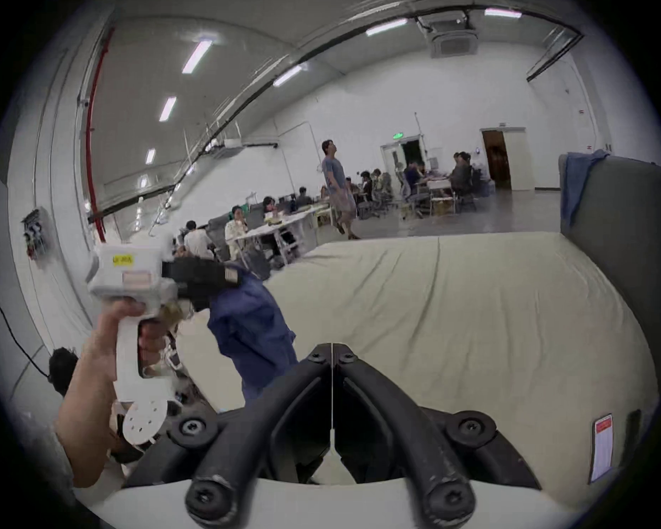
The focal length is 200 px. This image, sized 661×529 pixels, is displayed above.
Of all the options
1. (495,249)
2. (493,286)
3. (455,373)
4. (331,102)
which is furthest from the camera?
(331,102)

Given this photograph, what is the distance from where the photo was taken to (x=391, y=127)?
572.4 cm

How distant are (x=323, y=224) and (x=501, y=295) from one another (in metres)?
5.662

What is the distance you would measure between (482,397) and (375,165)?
759.3cm

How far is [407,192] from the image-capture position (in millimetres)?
3764

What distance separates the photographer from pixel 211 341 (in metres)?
0.816

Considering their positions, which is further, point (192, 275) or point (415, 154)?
point (415, 154)

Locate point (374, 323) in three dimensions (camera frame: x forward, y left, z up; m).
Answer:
(0.678, -0.153, -0.206)

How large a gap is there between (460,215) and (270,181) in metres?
8.308

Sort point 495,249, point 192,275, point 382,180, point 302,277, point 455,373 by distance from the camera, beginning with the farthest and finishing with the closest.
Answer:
point 382,180 > point 302,277 > point 495,249 > point 455,373 > point 192,275

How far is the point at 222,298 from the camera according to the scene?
26.8cm

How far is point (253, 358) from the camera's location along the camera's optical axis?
0.885 ft

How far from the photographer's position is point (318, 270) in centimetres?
127.1

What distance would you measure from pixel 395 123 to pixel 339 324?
24.060ft

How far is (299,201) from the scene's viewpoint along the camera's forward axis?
18.463 ft

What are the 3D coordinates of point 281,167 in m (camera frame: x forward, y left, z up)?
(8.754, 2.324, 4.631)

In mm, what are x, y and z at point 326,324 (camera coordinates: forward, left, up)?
(743, 15, -226)

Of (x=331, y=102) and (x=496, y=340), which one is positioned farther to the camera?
(x=331, y=102)

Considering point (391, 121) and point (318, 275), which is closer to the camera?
point (318, 275)

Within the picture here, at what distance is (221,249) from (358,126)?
6.527 metres

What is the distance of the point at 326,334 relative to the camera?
689 mm

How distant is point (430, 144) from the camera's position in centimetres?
535.6

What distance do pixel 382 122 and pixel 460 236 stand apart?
6.695m
